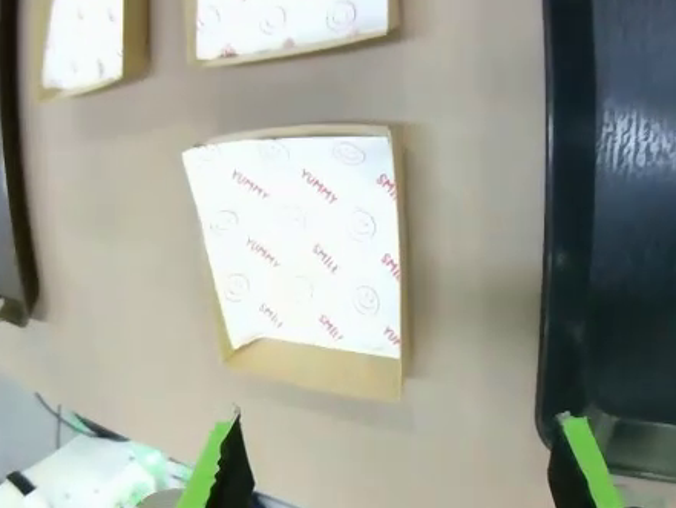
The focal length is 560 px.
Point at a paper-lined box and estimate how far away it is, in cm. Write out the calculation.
Location: (299, 207)
Edges: (289, 129), (303, 386)
Span in pixels = √((303 − 289)² + (386 − 129)²) = 257 px
Real span ≈ 14.9 cm
Depth = focal length × real span / span in pixels = 560 × 14.9 / 257 = 32.5 cm
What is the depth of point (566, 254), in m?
0.242
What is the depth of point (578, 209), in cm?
24.3
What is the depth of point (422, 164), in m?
0.283
